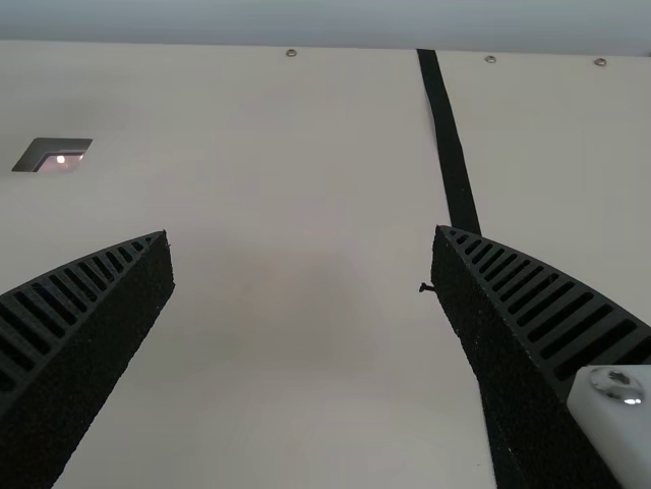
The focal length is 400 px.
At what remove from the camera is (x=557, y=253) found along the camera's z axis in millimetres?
334

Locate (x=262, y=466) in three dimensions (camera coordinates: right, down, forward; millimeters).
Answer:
(-39, 135, 241)

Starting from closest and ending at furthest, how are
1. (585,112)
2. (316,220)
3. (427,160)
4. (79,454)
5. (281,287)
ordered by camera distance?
(79,454)
(281,287)
(316,220)
(427,160)
(585,112)

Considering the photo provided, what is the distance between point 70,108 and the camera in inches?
17.82

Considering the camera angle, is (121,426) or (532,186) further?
(532,186)

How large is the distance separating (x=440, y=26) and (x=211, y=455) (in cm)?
57.2

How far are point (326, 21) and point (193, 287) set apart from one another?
16.74 inches

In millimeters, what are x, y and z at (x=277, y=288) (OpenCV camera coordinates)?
(-39, 35, 314)

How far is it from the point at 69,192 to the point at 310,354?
0.280 meters

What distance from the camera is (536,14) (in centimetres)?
52.7

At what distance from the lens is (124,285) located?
96mm

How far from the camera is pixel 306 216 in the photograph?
0.357 meters

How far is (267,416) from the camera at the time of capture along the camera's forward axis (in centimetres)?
25.8

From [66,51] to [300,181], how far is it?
15.93 inches

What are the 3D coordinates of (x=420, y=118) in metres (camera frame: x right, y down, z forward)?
(0.104, -0.138, 0.441)

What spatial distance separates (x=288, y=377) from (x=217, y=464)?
0.219 feet

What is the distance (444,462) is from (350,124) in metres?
0.329

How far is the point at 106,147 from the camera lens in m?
0.412

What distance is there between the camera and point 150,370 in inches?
10.83

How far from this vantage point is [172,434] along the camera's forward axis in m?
0.251

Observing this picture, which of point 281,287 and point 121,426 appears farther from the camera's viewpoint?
point 281,287

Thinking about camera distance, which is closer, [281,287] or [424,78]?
[281,287]

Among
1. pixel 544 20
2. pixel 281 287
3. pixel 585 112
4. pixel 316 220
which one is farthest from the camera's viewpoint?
pixel 544 20
